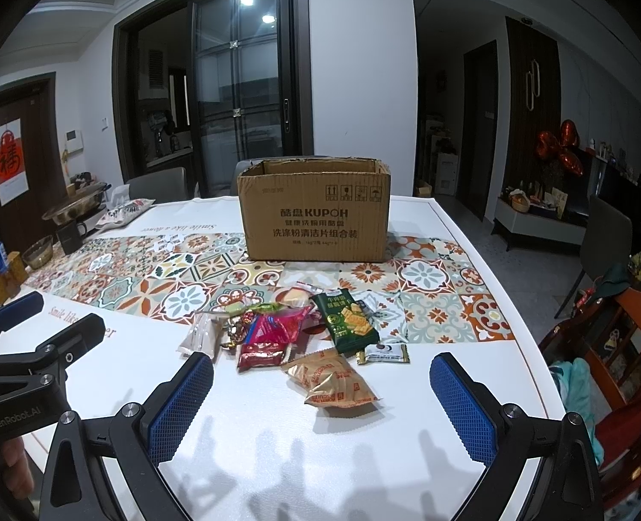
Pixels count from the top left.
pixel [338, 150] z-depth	144.1 centimetres
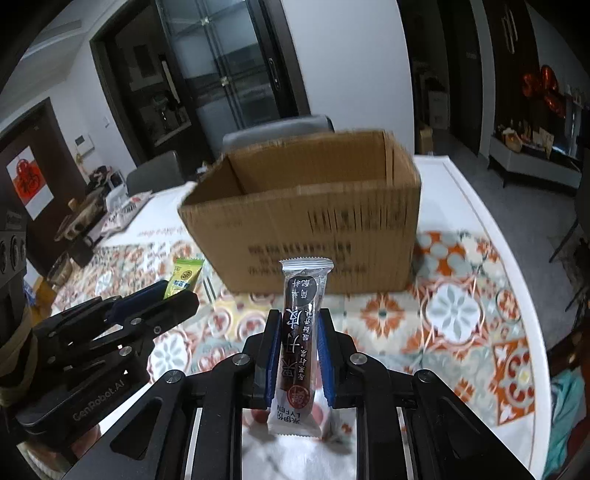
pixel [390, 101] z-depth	96.8 centimetres
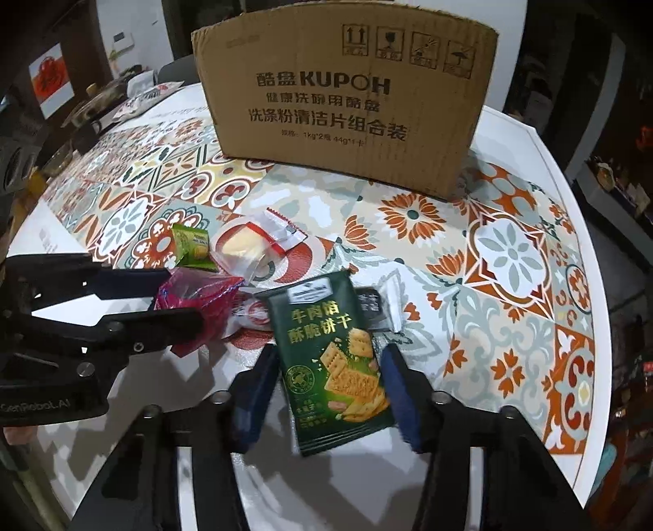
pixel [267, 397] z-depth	9.2 centimetres
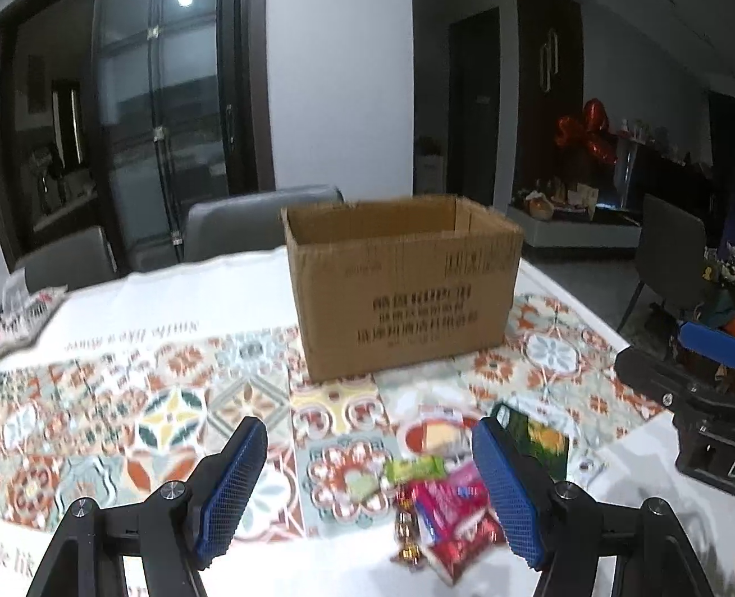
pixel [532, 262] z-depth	238.0 centimetres
